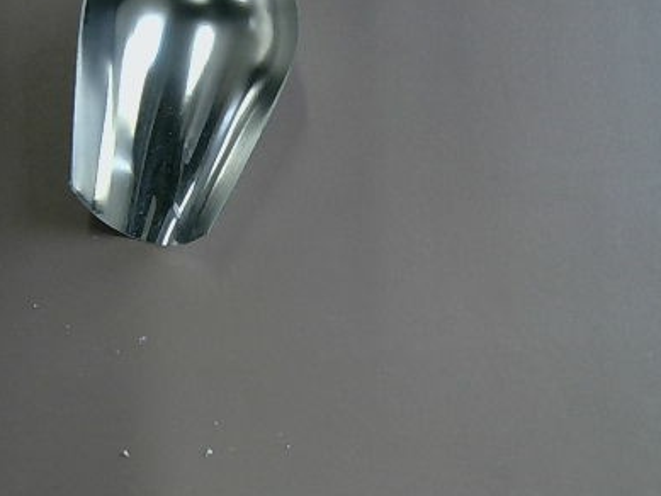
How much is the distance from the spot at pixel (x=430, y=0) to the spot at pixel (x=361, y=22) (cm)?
around 3.7 centimeters

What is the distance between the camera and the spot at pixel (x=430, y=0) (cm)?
around 40.0 centimeters

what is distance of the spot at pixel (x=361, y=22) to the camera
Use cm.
around 39.6 centimeters

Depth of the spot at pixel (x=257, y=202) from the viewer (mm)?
around 385 millimeters

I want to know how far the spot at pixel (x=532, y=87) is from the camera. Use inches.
around 15.7 inches

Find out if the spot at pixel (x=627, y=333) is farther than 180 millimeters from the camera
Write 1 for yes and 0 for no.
1

